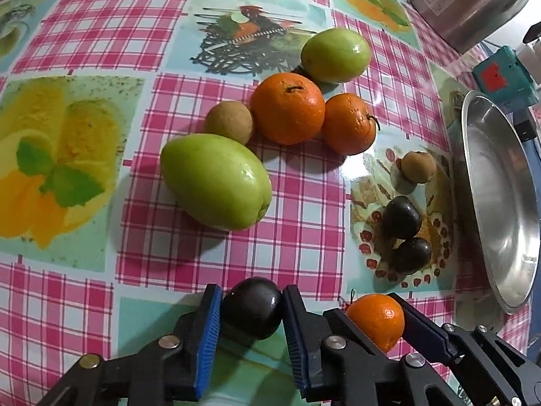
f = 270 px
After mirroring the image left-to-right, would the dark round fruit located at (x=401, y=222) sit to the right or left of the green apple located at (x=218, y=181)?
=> left
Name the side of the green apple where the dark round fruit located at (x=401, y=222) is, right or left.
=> right
